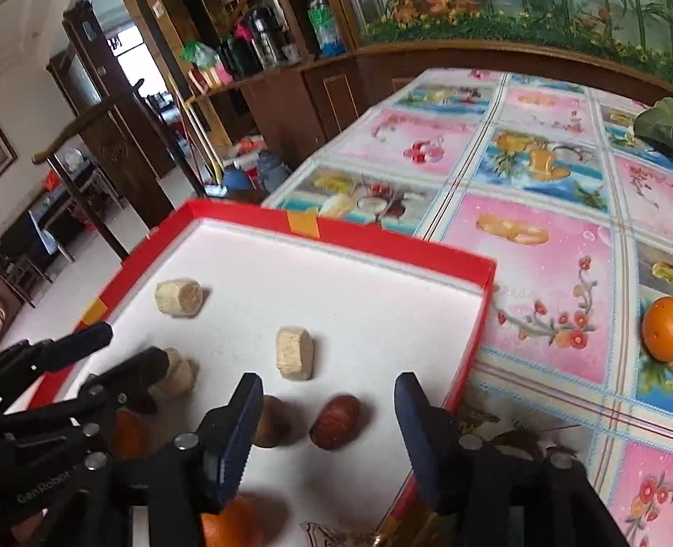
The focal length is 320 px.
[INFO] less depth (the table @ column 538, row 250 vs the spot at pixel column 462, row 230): The table @ column 538, row 250.
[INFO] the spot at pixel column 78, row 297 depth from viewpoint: 194.5 cm.
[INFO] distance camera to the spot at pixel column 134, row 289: 23.7 cm.
